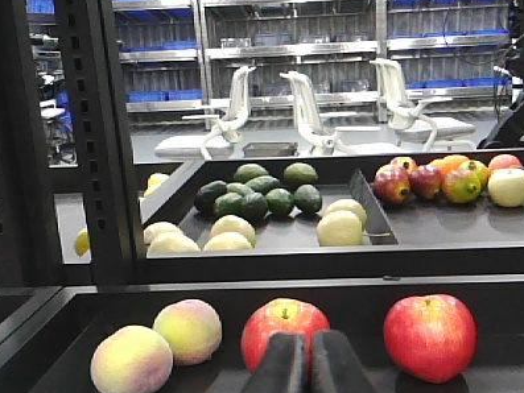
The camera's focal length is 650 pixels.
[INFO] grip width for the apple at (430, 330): 0.097 m
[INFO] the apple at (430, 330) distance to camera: 0.674 m
